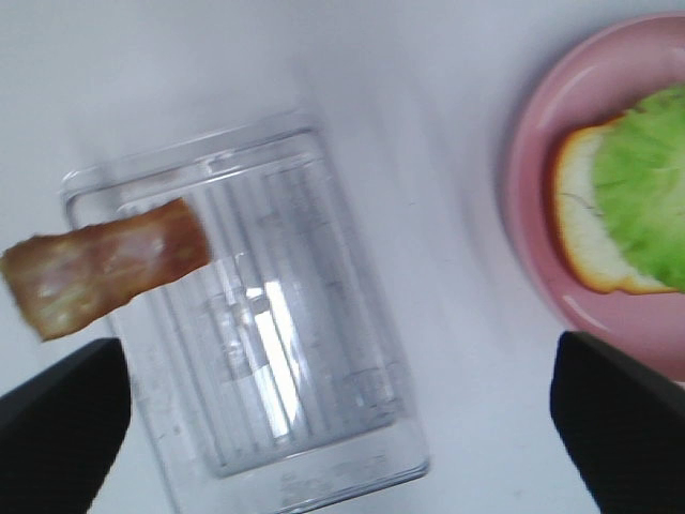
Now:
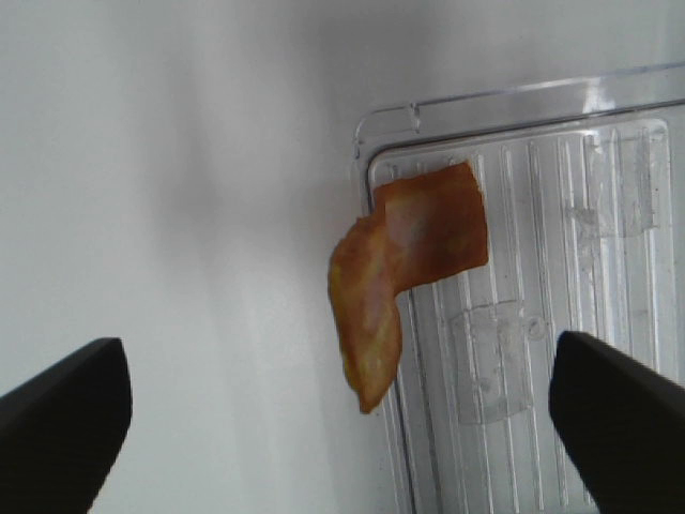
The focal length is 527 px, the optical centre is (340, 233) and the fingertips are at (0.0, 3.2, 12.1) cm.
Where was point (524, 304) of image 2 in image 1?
[248, 288]
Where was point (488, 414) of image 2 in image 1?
[241, 371]
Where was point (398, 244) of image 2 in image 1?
[140, 258]
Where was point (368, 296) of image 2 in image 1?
[46, 277]
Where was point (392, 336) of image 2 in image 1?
[83, 304]
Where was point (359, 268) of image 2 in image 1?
[32, 261]
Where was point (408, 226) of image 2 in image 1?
[149, 245]
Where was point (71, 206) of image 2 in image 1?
out of view
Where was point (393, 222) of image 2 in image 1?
[132, 243]
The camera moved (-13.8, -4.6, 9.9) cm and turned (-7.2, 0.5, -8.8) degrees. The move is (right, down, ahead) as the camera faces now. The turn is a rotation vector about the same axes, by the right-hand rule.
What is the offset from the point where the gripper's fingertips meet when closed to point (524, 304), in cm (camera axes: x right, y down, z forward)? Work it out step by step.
Match in image 1: (248, 288)
Lens distortion: small
With the camera's turn undone = (248, 288) rotated by (7.2, -0.5, 8.8) degrees = (241, 207)
Disparity in x = 241 − 524 = -283 px
Pixels from centre = 241 − 340 = -99 px
Depth = (focal length × move right − pixels from centre × move ahead) / disparity = (527 × (-13.8) − (-99) × 9.9) / (-283) = (-7272.6 − (-980.1)) / (-283) = -6292.5 / (-283) = 22.2 cm
Right of the camera = (x − centre x) × depth / focal length = (524 − 340) × 22.2 / 527 = 7.8 cm
Down from the camera = (y − centre y) × depth / focal length = (304 − 233) × 22.2 / 527 = 3.0 cm
From the fingertips = (right, down, depth) − fingertips = (7.8, 3.0, 22.2) − (0.0, 3.2, 12.1) = (7.8, -0.2, 10.1) cm
Between the fingers? no
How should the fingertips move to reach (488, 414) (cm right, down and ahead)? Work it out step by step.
Match in image 1: (241, 371)
Lens distortion: small
With the camera's turn undone = (241, 371) rotated by (7.2, -0.5, 8.8) degrees = (224, 286)
Disparity in x = 224 − 488 = -264 px
Pixels from centre = 224 − 340 = -116 px
Depth = (focal length × move right − pixels from centre × move ahead) / disparity = (527 × (-13.8) − (-116) × 9.9) / (-264) = (-7272.6 − (-1148.4)) / (-264) = -6124.2 / (-264) = 23.2 cm
Right of the camera = (x − centre x) × depth / focal length = (488 − 340) × 23.2 / 527 = 6.5 cm
Down from the camera = (y − centre y) × depth / focal length = (414 − 233) × 23.2 / 527 = 8.0 cm
From the fingertips = (right, down, depth) − fingertips = (6.5, 8.0, 23.2) − (0.0, 3.2, 12.1) = (6.5, 4.8, 11.1) cm
Between the fingers? no
